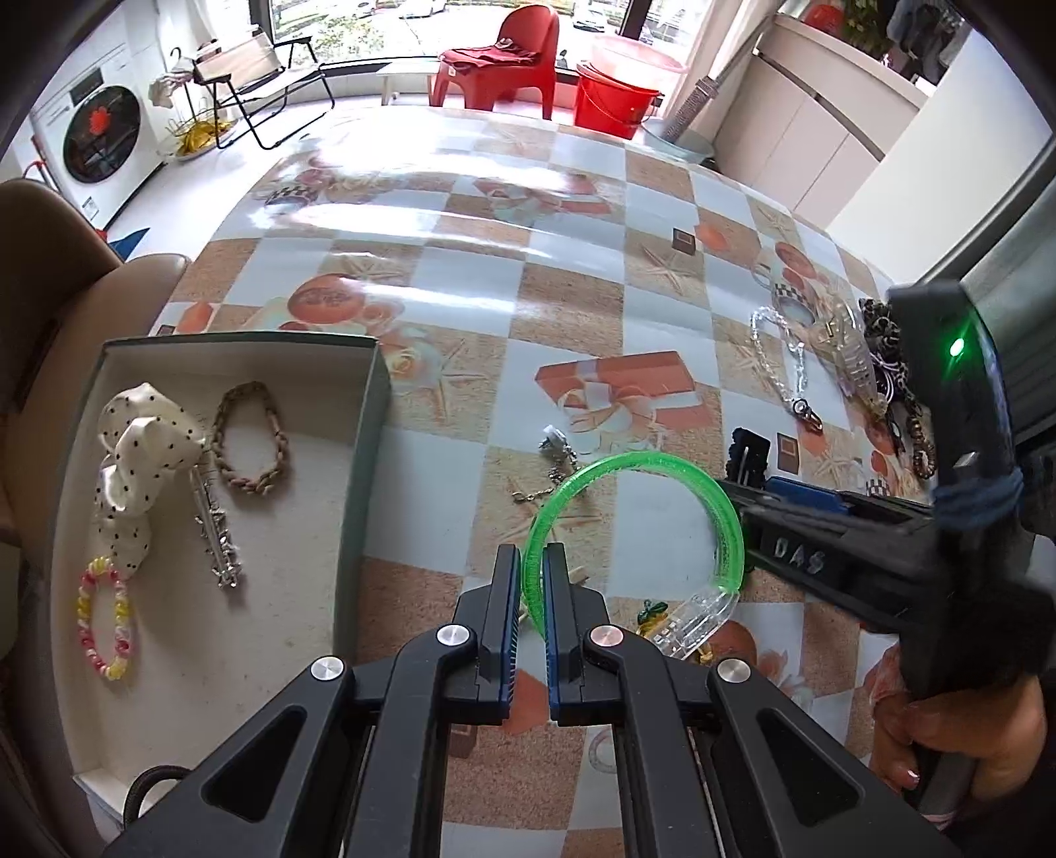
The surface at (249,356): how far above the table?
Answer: Measured up from the table, the surface at (249,356) is at 2.1 cm.
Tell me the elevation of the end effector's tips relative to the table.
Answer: The tool tip's height over the table is 5.2 cm.
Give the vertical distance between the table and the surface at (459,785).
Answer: Measured up from the table, the surface at (459,785) is at 0.0 cm.
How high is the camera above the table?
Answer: The lens's height over the table is 18.5 cm.
